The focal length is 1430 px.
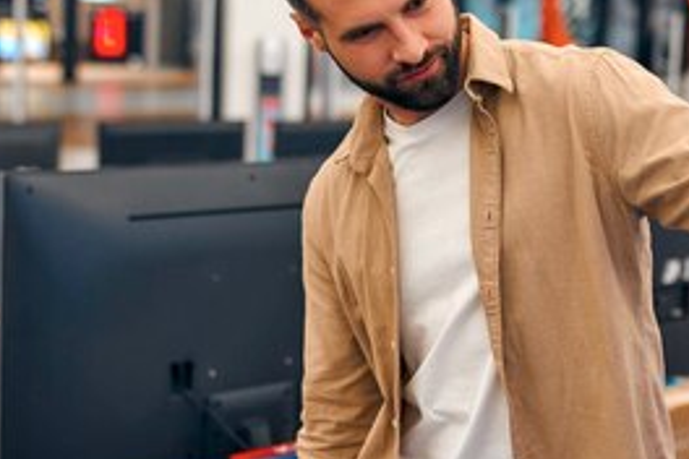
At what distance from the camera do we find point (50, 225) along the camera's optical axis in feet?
6.15

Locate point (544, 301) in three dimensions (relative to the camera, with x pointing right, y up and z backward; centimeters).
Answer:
(20, -7, -144)

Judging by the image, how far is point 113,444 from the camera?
6.35 feet

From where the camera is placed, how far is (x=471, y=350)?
1.49 metres

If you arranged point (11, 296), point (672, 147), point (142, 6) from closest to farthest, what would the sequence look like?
1. point (672, 147)
2. point (11, 296)
3. point (142, 6)

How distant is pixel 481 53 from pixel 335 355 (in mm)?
394

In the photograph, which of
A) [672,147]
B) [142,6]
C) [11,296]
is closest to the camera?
[672,147]

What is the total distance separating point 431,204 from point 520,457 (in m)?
0.28

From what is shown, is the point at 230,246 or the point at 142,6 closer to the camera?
the point at 230,246

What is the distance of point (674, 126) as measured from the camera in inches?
55.3

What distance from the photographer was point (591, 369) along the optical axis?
1456 millimetres

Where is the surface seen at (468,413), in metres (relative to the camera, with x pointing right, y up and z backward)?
(0.13, -0.19, -1.49)

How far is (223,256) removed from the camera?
2030mm

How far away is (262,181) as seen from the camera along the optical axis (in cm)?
211

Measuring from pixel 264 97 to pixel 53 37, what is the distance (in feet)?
71.3

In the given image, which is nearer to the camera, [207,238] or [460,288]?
[460,288]

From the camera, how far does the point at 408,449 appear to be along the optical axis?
1.57 m

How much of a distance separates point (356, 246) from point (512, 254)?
0.57 feet

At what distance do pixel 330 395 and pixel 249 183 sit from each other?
54 cm

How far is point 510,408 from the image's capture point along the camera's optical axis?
146 cm

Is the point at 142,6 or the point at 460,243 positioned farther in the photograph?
the point at 142,6

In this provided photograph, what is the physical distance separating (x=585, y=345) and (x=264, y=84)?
568cm

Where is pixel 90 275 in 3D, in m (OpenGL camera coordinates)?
(-0.33, -0.06, -1.90)
